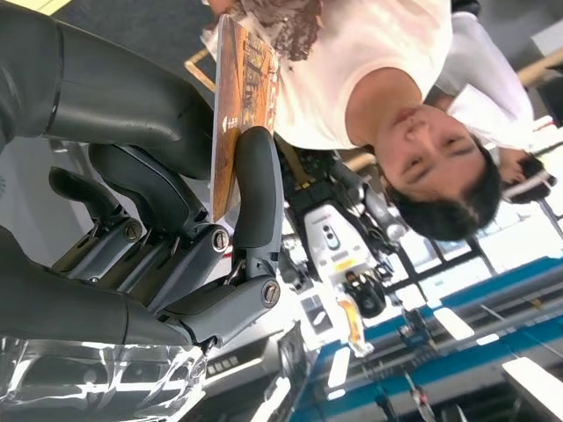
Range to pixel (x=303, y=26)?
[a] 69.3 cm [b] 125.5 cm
a
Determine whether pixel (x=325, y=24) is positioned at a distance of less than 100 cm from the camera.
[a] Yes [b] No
a
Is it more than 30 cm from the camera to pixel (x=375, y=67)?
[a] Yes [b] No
a
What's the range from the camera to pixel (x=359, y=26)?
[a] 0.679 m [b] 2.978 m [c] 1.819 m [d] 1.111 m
a
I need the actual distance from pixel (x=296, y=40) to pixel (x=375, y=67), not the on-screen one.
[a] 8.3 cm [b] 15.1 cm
b
